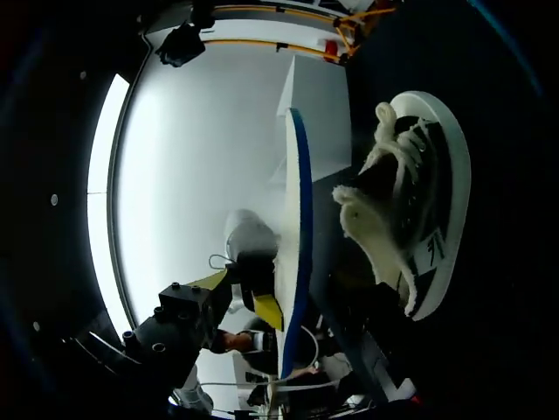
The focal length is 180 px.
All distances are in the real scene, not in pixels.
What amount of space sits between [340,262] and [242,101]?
162.3cm

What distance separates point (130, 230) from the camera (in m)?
1.423

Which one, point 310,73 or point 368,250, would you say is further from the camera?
point 310,73

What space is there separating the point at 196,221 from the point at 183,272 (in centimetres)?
53.2

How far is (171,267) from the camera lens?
1.511 metres

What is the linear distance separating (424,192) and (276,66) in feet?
6.471

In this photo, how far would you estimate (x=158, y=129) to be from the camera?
54.55 inches

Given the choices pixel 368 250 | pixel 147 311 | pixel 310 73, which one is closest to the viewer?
pixel 368 250

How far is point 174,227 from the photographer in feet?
4.884

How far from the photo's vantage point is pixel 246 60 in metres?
1.427

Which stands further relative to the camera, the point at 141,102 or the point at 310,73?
the point at 141,102

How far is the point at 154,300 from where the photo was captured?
150.8cm

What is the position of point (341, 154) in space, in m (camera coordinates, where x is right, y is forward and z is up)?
(0.126, 0.361, 0.112)

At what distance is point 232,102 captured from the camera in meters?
1.460

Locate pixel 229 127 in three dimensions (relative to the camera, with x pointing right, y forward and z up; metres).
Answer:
(-0.460, 1.476, 0.712)

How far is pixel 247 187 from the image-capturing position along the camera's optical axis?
153.4cm

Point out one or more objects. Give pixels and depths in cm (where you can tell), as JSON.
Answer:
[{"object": "insole", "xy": [297, 220]}, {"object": "laced shoe", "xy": [419, 201], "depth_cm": 11.4}]

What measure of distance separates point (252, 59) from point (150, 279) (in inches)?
99.56
